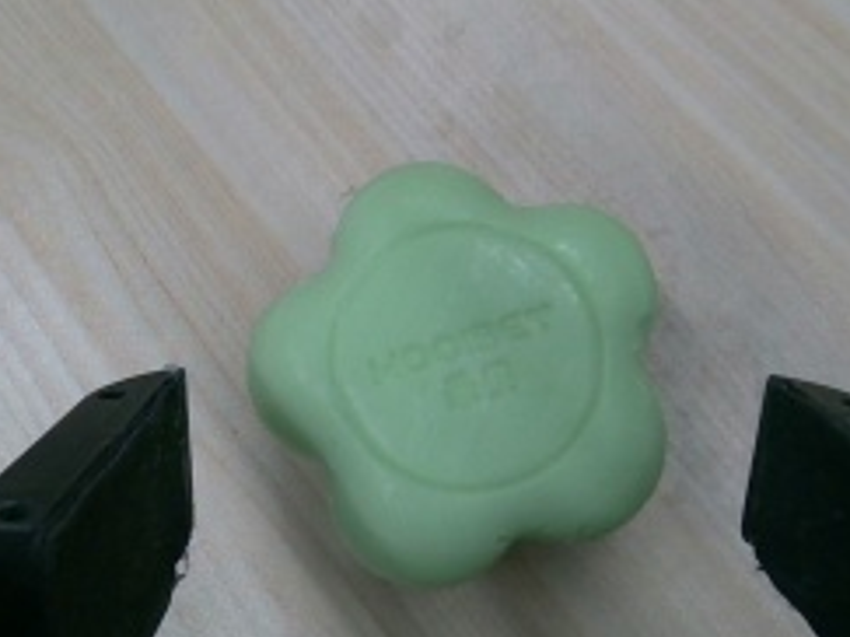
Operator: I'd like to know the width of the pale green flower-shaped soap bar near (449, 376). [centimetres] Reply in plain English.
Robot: A gripper closing on the pale green flower-shaped soap bar near (449, 376) needs an opening of about 6.1 centimetres.
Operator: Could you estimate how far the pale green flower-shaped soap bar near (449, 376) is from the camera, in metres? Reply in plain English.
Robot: The distance from the camera to the pale green flower-shaped soap bar near (449, 376) is 0.108 metres.
